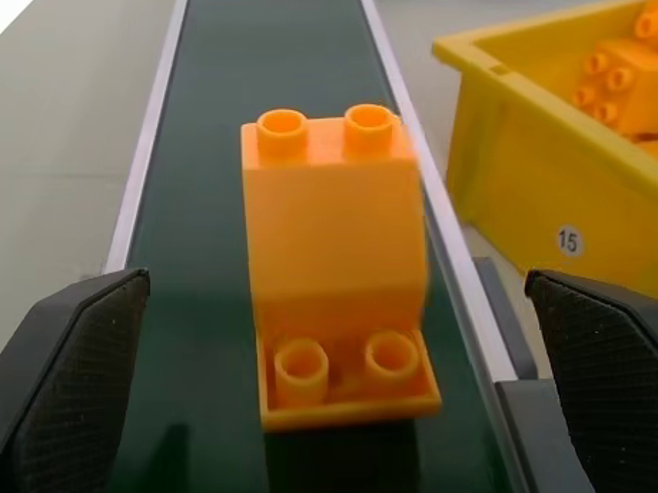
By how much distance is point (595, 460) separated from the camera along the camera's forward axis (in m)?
0.083

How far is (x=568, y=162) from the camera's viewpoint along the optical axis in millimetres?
193

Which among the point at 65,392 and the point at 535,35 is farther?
the point at 535,35

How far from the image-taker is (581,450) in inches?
3.54

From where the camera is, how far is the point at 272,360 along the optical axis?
0.101m

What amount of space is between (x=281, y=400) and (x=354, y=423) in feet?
0.053

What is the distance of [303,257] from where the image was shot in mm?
96

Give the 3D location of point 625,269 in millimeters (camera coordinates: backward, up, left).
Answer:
(-187, -7, -95)

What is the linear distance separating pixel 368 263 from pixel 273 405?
3.0cm

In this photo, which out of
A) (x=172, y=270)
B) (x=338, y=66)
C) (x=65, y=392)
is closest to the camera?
(x=65, y=392)

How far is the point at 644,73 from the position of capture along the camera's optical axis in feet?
0.798

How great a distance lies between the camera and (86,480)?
6.9cm

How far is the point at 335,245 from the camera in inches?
3.80

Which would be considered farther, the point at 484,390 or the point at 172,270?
the point at 172,270

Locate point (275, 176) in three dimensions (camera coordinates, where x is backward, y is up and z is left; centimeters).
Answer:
(-9.2, 1.2, 0.9)

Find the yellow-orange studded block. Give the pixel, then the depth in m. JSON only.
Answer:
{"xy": [338, 260], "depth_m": 0.097}

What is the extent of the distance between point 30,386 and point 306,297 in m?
0.048

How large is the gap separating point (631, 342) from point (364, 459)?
50mm
